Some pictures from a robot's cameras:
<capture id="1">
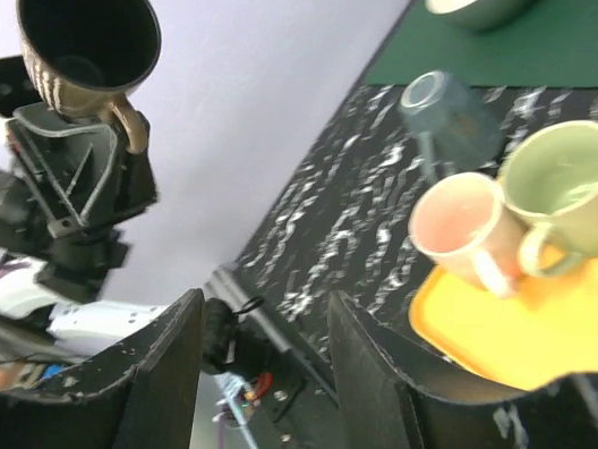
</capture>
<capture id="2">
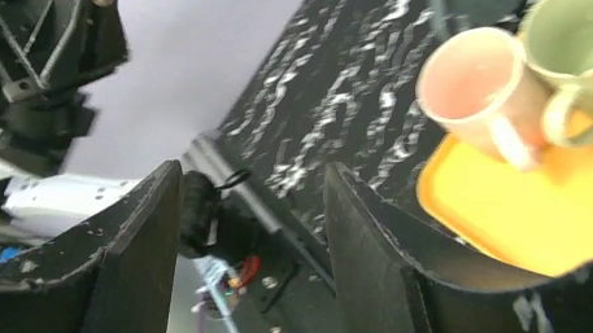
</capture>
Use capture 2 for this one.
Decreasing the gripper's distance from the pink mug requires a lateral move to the right.
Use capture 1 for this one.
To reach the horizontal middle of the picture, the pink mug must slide left.
